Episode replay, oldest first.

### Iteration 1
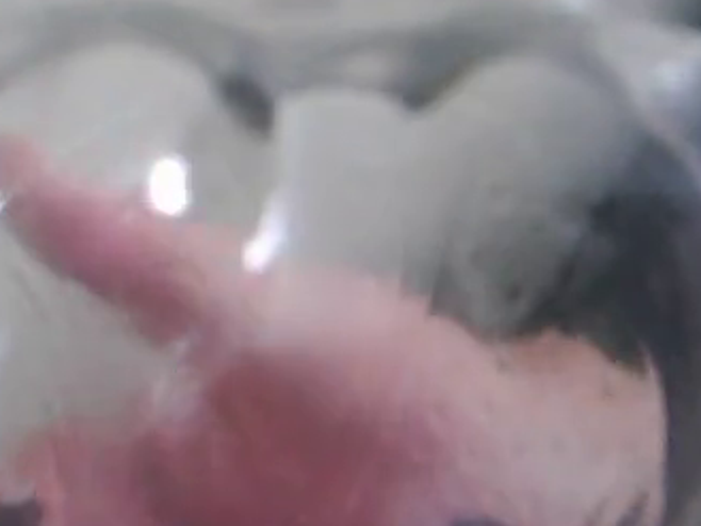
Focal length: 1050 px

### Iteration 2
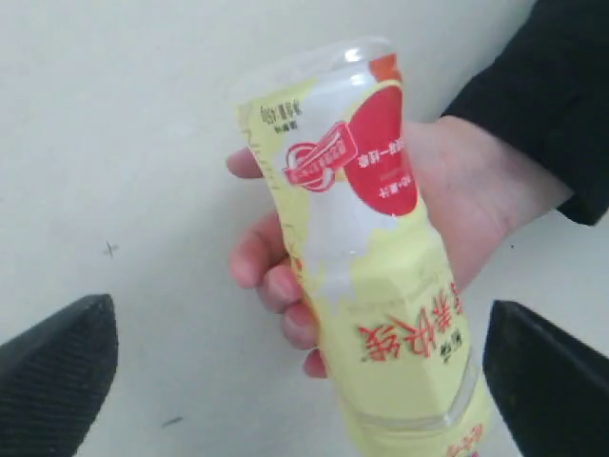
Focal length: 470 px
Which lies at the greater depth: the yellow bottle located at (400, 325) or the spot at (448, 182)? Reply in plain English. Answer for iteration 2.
Comparing the spot at (448, 182) and the yellow bottle located at (400, 325), the more distant object is the spot at (448, 182).

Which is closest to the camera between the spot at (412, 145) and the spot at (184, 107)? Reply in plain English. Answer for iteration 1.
In the comparison between the spot at (412, 145) and the spot at (184, 107), the closer to the camera is the spot at (184, 107).


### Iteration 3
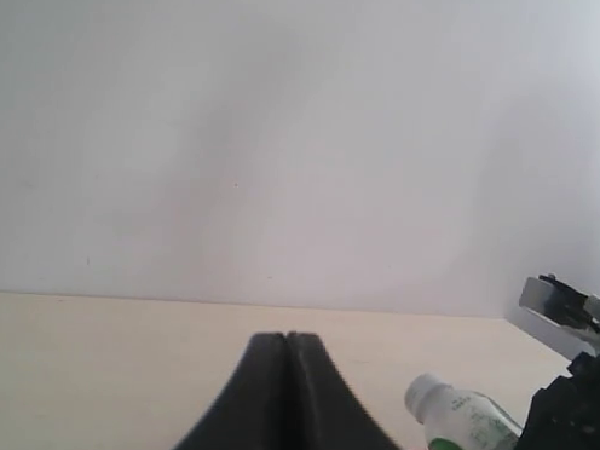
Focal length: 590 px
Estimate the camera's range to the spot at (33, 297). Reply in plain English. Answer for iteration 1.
From where the picture was taken, the spot at (33, 297) is about 23.2 centimeters away.

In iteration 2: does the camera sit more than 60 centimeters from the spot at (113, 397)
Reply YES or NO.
NO.


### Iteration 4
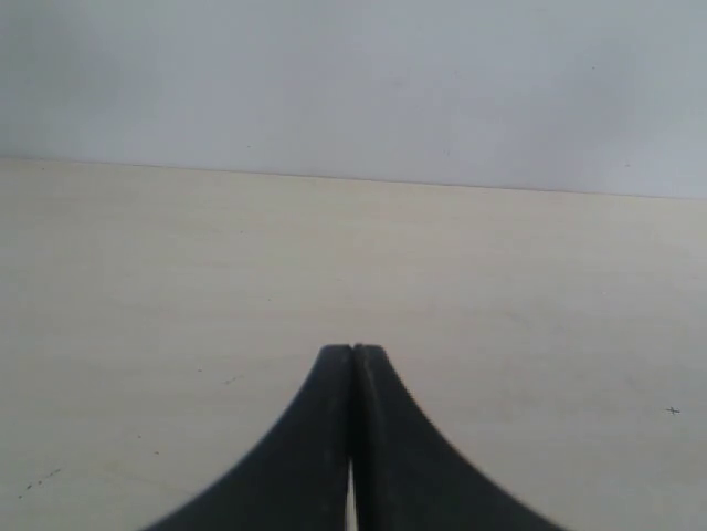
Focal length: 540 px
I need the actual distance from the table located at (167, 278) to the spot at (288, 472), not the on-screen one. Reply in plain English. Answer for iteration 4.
Straight-line distance, the table located at (167, 278) to the spot at (288, 472): 43.1 centimeters.

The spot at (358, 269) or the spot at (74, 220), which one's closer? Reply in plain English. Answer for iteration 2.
Measured from the camera, the closer of the spot at (74, 220) and the spot at (358, 269) is the spot at (358, 269).

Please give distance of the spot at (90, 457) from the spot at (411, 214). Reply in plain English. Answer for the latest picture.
The distance separating the spot at (90, 457) and the spot at (411, 214) is roughly 41.9 centimeters.

